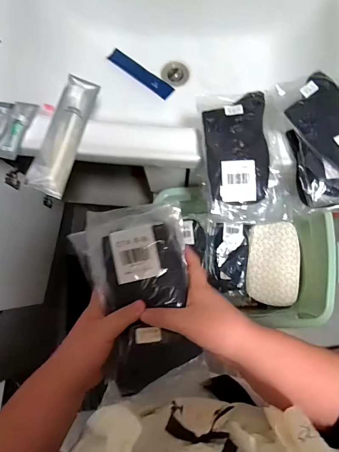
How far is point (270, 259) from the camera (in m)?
0.706
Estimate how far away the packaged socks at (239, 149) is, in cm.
45.4
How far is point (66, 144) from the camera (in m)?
0.483
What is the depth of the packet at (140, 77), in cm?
67.1
